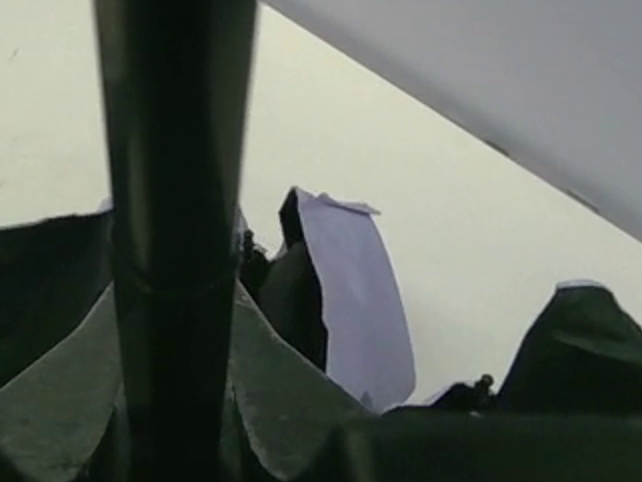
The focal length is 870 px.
- distance from camera to the shaft (cm): 5.5
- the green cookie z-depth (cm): green cookie not found
- the spot at 453,301 depth value (cm): 61.3
